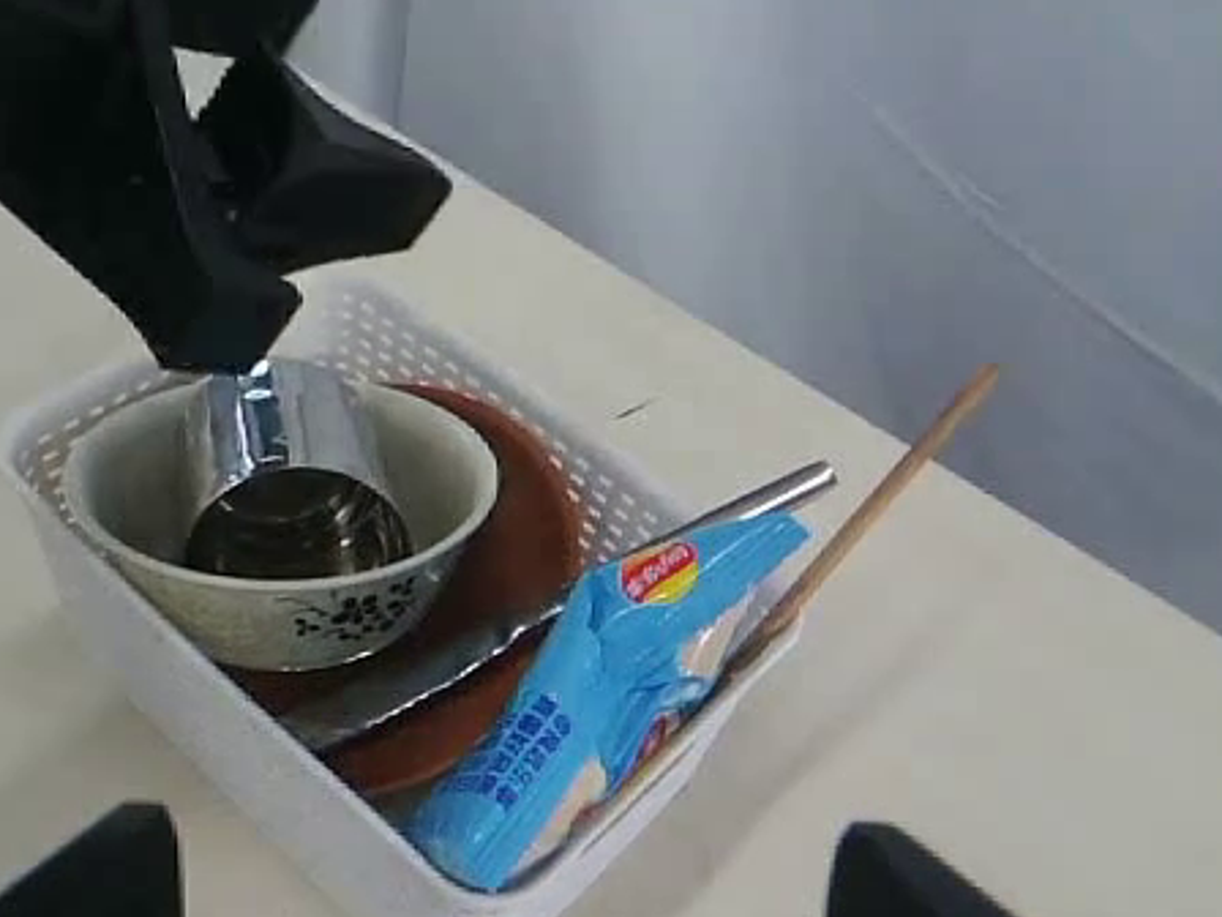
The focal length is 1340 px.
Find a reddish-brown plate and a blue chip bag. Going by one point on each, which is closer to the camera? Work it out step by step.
Reddish-brown plate: at (519, 558), depth ≈ 42.5 cm
Blue chip bag: at (634, 650), depth ≈ 33.3 cm
Comparison: 33.3 < 42.5
Closer to the camera: blue chip bag
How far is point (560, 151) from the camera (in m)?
0.973
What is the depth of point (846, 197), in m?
0.845
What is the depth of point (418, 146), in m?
1.069
